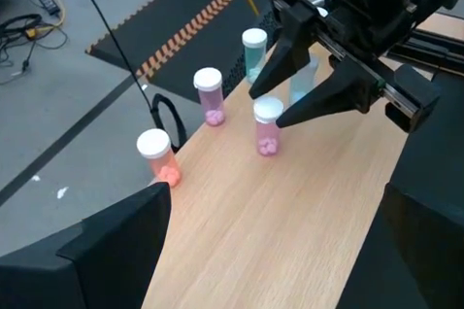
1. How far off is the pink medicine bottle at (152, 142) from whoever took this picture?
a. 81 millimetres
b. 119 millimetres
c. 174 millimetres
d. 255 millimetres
d. 255 millimetres
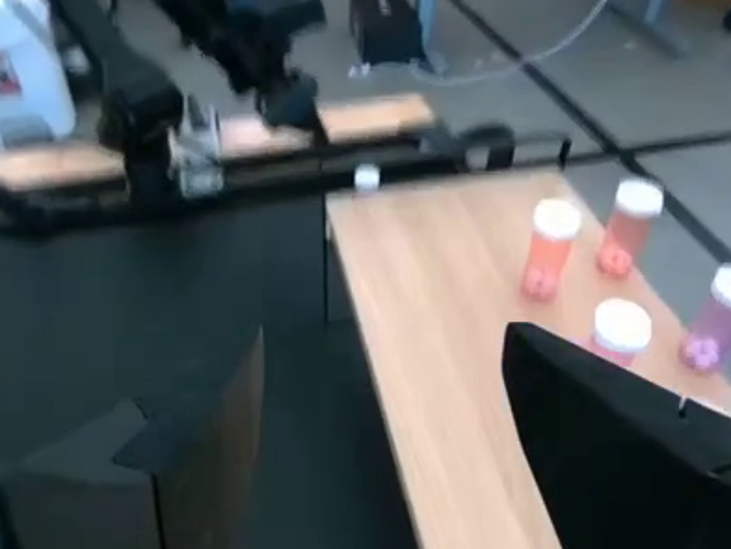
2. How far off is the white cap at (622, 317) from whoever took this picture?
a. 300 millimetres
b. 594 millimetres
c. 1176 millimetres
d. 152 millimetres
a. 300 millimetres
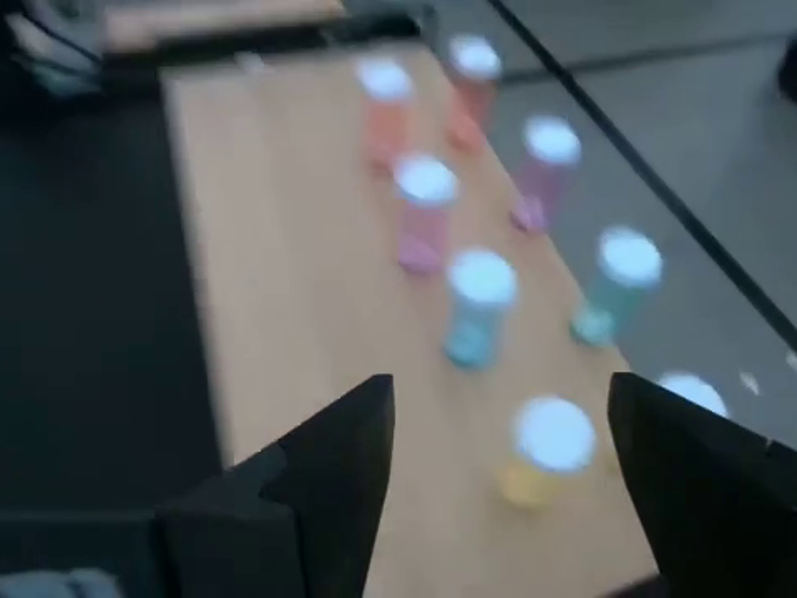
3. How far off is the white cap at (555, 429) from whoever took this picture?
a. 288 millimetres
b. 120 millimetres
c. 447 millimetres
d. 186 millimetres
d. 186 millimetres
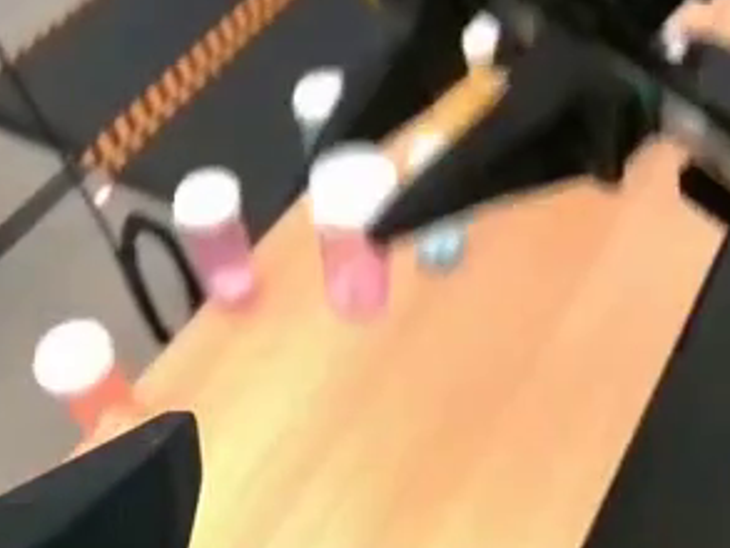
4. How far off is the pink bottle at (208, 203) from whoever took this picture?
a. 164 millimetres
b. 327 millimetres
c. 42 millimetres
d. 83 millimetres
b. 327 millimetres
